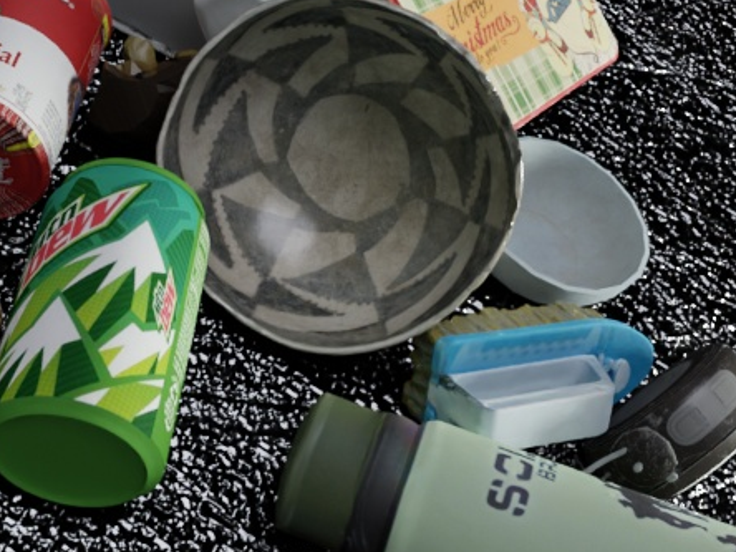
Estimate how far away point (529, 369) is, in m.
0.728
